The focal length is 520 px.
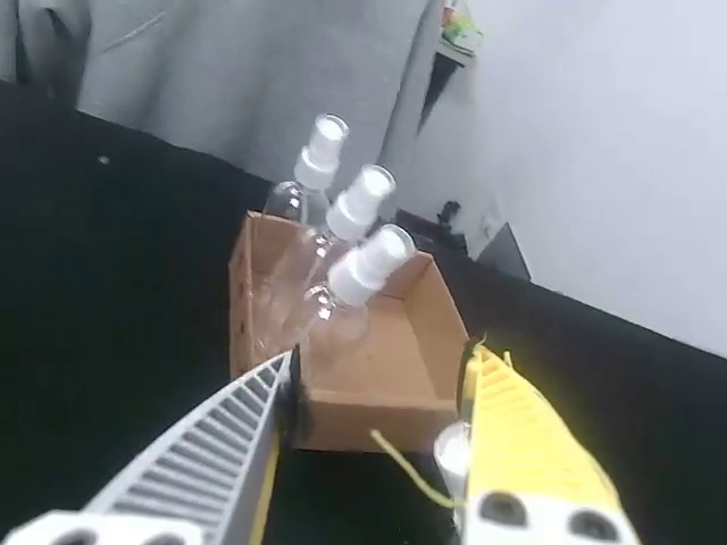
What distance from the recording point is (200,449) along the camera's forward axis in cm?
9.2

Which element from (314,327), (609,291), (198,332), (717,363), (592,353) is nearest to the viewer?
(314,327)

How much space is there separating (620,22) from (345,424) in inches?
50.83

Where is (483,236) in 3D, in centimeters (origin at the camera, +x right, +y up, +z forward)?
(40.6, 9.2, 158.0)

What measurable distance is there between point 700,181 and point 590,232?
260 millimetres

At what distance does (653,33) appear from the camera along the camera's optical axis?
1.117 m

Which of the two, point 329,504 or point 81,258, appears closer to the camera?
point 329,504

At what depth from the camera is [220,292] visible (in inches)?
14.37

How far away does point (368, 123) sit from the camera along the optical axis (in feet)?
2.222

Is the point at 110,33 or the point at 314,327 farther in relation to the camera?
the point at 110,33

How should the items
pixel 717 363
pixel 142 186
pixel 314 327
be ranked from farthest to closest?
pixel 717 363, pixel 142 186, pixel 314 327

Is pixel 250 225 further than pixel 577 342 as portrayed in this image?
No

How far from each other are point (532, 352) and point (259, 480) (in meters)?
0.426

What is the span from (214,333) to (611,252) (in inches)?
40.45

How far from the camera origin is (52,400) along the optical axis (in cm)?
26.0

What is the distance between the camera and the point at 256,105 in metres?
0.651

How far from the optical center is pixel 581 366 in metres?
0.498

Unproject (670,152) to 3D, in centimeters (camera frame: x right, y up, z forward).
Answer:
(64.0, 22.8, 103.6)

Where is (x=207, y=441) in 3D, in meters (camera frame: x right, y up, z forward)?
(-0.026, -0.032, 0.094)

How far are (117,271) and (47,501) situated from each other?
0.498 ft

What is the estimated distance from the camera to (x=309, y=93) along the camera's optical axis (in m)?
0.650

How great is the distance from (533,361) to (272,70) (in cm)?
44.6

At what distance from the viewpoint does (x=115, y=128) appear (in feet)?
1.503
